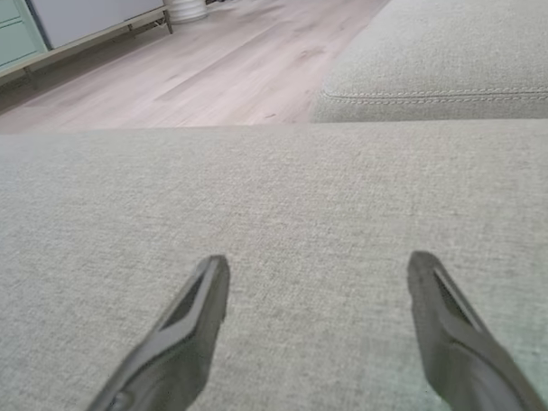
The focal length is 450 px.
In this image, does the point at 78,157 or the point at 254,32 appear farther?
the point at 254,32

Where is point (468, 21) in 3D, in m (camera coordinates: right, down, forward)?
(0.203, -0.193, 0.458)

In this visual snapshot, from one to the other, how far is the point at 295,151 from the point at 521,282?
14.2 cm

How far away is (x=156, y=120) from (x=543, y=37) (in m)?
1.34

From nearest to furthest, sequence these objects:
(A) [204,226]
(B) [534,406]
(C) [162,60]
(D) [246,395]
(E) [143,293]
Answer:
1. (B) [534,406]
2. (D) [246,395]
3. (E) [143,293]
4. (A) [204,226]
5. (C) [162,60]

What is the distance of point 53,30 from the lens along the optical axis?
2222 millimetres

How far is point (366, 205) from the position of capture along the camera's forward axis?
170 millimetres

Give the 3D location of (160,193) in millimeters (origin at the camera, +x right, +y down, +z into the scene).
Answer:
(-53, -5, 217)

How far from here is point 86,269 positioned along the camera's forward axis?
0.17 m

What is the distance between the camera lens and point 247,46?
88.19 inches

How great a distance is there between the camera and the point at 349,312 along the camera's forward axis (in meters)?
0.12

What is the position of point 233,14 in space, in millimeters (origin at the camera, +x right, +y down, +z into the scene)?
(-275, -1326, 3197)

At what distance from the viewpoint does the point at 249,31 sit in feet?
8.36

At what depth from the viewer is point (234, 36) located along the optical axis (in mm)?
2492

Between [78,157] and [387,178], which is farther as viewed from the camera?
[78,157]

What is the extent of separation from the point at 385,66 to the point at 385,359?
382 mm

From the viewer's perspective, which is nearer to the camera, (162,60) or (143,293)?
(143,293)

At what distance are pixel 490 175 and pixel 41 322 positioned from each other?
6.83 inches

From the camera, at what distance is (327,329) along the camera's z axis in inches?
4.68

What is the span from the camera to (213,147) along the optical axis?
269 millimetres

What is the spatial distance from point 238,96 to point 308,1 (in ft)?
5.81

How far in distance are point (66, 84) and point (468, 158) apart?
245.9cm

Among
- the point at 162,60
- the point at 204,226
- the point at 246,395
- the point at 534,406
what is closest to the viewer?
the point at 534,406
